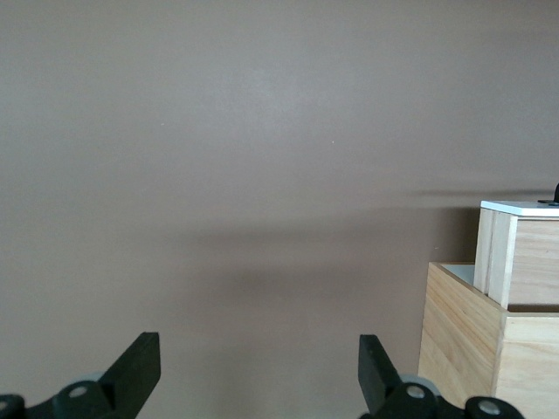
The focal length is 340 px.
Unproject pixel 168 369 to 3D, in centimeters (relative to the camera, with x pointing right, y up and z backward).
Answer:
(-20.6, -28.3, -60.8)

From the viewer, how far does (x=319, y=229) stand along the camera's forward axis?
56.7 centimetres

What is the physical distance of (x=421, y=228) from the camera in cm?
57.4

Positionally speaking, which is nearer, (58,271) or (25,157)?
(25,157)

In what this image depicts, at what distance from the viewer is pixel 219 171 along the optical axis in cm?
54.4

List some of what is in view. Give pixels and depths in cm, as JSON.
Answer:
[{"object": "box", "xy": [463, 350], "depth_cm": 47.2}, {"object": "drawer", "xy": [524, 253], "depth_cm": 45.9}]

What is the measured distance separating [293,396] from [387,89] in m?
0.563

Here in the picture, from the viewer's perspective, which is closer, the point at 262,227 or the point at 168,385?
the point at 262,227

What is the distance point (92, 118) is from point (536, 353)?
68.3 centimetres

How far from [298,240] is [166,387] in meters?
0.365

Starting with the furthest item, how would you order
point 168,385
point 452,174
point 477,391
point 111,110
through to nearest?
point 168,385 > point 452,174 > point 111,110 > point 477,391

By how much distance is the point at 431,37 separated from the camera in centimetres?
51.5

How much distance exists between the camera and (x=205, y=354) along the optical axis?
603 millimetres

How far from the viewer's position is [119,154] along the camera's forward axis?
1.758 feet

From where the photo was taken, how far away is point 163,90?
519mm

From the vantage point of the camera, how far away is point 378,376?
0.117 m

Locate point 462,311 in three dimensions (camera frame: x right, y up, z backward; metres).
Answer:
(0.257, -0.140, -0.479)

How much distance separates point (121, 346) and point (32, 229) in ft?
0.822
